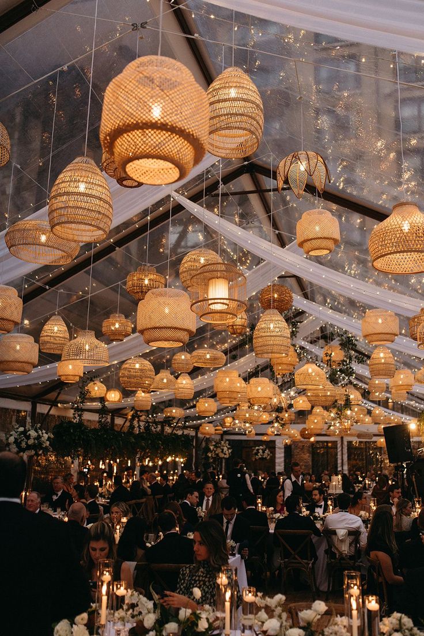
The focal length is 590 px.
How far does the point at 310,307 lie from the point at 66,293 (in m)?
4.26

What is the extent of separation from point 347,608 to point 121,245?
7.83 m

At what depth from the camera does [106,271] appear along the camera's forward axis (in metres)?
10.2

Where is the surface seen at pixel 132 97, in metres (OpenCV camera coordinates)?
(-0.31, -0.85, 2.25)

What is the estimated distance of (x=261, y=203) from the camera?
9.87 m

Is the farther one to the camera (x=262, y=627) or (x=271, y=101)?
(x=271, y=101)

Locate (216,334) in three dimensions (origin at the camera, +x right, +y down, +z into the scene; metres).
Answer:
(0.12, 0.41, 14.91)

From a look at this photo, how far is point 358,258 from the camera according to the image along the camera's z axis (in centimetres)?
919

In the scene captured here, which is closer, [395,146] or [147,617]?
[147,617]

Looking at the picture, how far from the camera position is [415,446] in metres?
22.5

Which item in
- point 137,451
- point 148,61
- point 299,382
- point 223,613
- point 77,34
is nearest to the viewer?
point 148,61

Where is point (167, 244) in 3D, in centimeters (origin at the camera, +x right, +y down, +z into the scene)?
(-78, -130, 1036)

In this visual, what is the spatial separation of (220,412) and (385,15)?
21.2m

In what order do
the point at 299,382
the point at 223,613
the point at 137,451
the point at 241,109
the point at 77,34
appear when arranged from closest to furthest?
the point at 223,613, the point at 241,109, the point at 77,34, the point at 299,382, the point at 137,451

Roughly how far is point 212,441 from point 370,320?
19.3 meters

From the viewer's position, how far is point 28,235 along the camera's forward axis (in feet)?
15.4

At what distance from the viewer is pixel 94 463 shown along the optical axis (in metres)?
16.4

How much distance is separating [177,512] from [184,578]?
3.85 metres

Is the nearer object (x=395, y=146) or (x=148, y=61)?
(x=148, y=61)

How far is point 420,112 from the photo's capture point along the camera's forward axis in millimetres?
5297

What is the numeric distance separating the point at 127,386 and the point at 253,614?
18.8 ft

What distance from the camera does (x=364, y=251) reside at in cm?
886

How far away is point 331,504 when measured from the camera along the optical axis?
37.1ft
